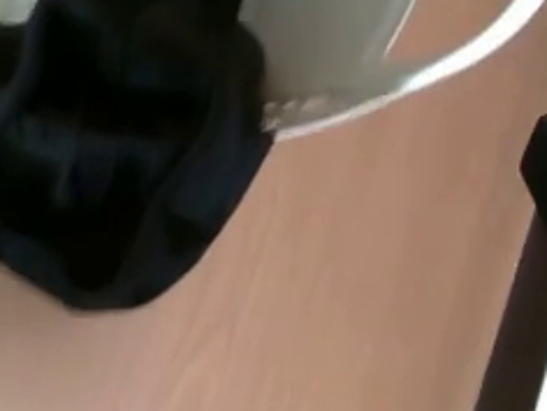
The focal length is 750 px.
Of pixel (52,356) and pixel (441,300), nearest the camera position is pixel (52,356).
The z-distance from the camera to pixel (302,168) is 30.1 inches.
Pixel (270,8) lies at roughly 26.6 inches from the camera.
